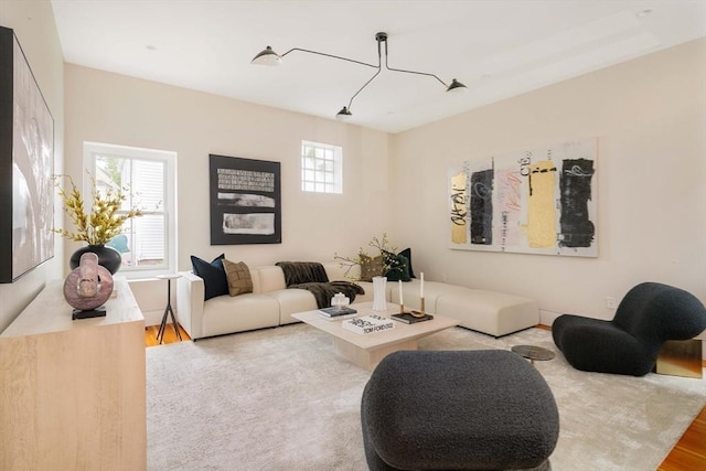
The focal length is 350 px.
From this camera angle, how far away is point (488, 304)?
3.80 meters

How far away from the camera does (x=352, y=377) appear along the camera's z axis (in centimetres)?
276

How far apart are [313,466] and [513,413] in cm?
108

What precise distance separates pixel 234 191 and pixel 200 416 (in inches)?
124

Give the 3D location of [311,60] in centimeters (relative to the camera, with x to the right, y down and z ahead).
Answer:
(-43, -181, 361)

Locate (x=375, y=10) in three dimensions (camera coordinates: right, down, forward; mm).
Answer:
(181, -1801, 2809)

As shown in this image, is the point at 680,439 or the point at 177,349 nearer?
the point at 680,439

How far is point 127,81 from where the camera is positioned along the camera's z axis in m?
4.05

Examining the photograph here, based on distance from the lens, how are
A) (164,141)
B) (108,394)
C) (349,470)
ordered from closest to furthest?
(108,394), (349,470), (164,141)

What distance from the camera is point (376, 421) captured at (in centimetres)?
122

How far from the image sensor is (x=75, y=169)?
380 centimetres

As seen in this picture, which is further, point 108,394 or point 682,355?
point 682,355

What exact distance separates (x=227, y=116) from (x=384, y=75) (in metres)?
2.18

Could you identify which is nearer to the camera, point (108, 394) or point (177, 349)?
point (108, 394)

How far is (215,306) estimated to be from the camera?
372cm

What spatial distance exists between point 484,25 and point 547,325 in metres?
3.34

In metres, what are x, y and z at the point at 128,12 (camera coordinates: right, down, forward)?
(-1.80, -1.79, 2.82)

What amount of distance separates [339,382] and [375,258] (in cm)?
285

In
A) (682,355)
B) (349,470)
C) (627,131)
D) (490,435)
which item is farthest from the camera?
(627,131)

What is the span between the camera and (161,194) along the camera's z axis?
14.6 ft

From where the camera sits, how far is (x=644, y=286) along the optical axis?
9.96ft

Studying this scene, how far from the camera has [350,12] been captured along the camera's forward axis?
2826mm

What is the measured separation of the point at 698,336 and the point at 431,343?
7.64ft
